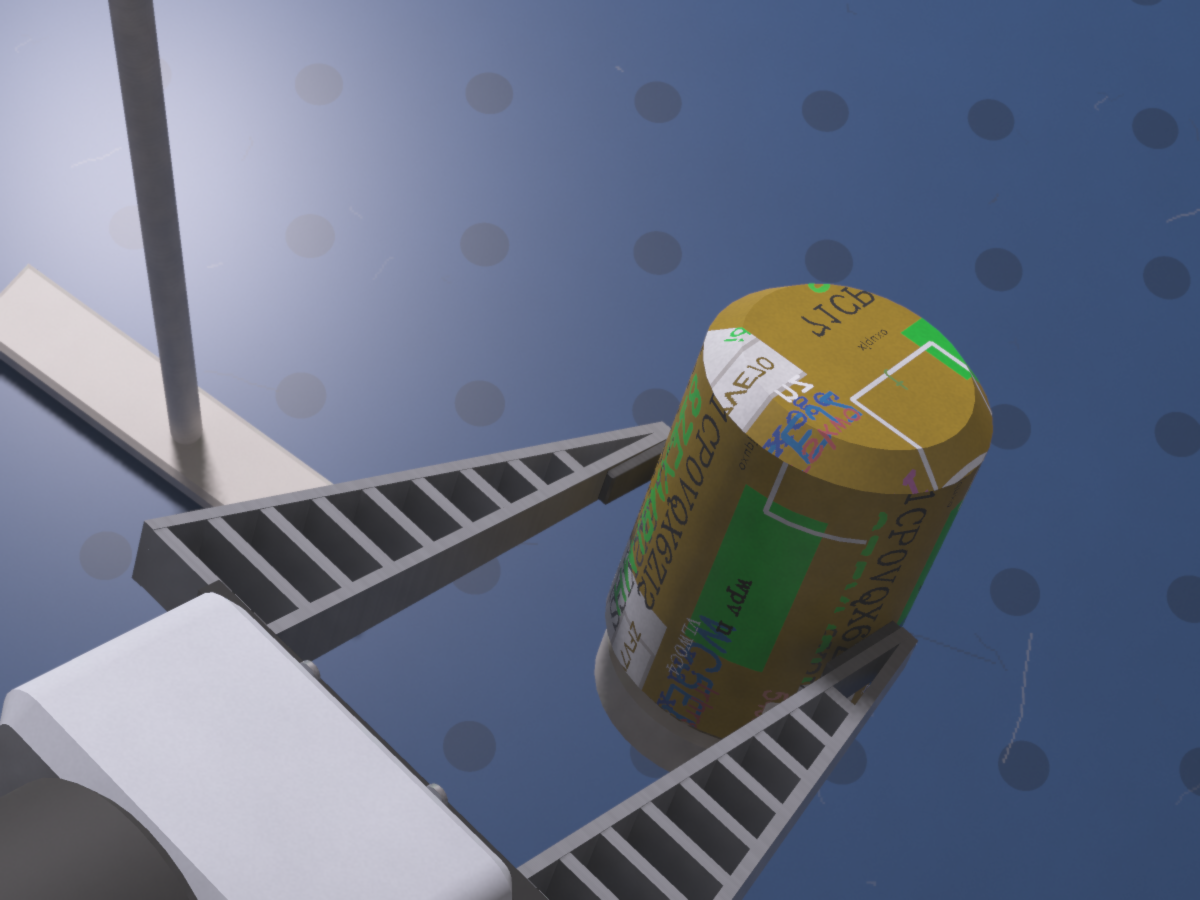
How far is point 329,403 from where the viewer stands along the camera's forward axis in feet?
3.039

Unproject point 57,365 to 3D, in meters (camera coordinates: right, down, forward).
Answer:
(-0.178, -0.028, 0.910)

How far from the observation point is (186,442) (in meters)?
0.902

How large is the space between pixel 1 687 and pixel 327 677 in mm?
103

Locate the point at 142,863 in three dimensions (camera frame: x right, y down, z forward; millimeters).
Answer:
(-73, 66, 443)

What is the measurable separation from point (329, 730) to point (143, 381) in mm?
446

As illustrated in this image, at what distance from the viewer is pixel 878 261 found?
0.965 meters

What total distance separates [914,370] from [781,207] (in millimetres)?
422

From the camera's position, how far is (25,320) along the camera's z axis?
91.6 cm

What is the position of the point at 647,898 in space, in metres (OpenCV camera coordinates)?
(0.009, 0.081, 0.500)

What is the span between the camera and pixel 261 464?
2.962 feet

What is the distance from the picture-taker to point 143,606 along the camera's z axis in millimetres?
893

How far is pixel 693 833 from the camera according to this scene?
20.46 inches

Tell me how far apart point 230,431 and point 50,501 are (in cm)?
6.3

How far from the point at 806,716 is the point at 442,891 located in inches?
4.09

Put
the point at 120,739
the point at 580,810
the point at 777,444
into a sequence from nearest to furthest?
the point at 120,739
the point at 777,444
the point at 580,810

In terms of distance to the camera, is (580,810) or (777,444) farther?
(580,810)

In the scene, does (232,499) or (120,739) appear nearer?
(120,739)

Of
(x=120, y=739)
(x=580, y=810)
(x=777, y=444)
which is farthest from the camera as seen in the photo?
(x=580, y=810)

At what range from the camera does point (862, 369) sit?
0.550 m

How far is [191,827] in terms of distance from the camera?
1.508 feet

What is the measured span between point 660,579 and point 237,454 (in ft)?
1.180
